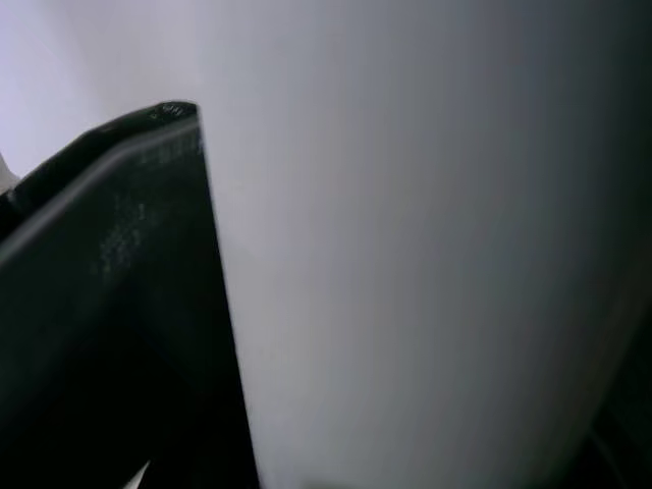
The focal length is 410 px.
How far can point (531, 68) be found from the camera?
0.04 metres

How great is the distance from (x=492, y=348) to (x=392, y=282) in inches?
0.53

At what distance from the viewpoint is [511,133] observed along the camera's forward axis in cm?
3.8

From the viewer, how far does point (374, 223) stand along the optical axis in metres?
0.04

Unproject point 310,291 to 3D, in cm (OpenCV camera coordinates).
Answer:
(-0.2, 0.6, 4.6)

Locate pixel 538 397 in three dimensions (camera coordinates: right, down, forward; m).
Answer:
(0.025, 0.019, 0.049)

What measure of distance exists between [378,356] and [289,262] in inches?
0.57

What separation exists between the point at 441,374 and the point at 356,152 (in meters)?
0.03

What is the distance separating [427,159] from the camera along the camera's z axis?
1.55 inches

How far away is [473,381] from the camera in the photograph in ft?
0.15

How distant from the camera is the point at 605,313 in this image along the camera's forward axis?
0.150 feet

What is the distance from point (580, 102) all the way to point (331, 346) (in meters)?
0.04

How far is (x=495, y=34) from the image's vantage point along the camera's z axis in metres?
0.04

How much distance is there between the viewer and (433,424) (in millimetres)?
49

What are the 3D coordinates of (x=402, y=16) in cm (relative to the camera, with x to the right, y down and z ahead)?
(0.7, -2.0, 3.7)

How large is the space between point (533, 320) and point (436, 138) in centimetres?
2.2

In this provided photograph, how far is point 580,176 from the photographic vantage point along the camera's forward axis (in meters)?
0.04
